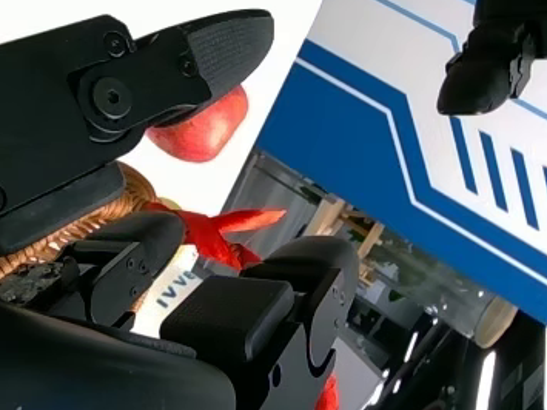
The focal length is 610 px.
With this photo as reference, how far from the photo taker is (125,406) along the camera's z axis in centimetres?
7.0

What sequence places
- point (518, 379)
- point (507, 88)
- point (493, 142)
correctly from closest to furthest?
point (507, 88), point (493, 142), point (518, 379)

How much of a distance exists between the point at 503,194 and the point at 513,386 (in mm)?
3702

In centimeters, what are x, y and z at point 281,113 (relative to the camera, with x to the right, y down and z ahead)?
(1.6, -19.9, 131.9)

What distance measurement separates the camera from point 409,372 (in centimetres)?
506.1

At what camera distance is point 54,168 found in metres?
0.080

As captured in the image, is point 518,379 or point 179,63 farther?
point 518,379

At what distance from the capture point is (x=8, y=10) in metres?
0.258

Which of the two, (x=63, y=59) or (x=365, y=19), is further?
(x=365, y=19)

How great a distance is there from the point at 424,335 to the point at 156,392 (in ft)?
17.268

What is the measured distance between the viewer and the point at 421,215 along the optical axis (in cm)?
129.3

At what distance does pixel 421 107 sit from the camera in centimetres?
121.8

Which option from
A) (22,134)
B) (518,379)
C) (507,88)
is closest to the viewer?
(22,134)

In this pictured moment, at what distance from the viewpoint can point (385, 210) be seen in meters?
1.322

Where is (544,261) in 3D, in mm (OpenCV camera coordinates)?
(522, 108, 1196)

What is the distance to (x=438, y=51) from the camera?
1165 mm

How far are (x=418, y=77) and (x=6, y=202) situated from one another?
1.194m

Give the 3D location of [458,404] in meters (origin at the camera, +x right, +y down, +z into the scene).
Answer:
(1.378, 1.492, 4.615)

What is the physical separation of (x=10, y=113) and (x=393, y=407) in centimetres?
538.3

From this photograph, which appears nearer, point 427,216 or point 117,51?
point 117,51

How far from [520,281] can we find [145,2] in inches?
42.51

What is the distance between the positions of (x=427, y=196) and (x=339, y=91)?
0.929 ft

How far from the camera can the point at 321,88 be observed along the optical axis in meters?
1.274
